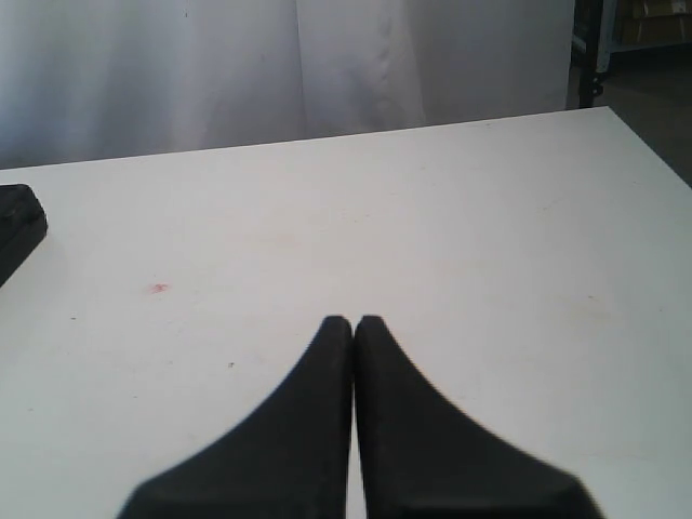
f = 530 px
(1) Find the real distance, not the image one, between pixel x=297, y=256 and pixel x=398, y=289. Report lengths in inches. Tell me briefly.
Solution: The estimated distance from pixel x=398, y=289 to pixel x=297, y=256 is 4.0 in.
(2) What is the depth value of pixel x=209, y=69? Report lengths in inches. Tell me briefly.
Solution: The estimated depth of pixel x=209, y=69 from the camera is 32.1 in.
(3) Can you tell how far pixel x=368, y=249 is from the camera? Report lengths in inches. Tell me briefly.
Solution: Pixel x=368, y=249 is at a depth of 18.4 in.
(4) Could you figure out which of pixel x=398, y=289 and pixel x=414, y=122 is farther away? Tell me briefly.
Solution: Comparing pixel x=398, y=289 with pixel x=414, y=122, the object at greater depth is pixel x=414, y=122.
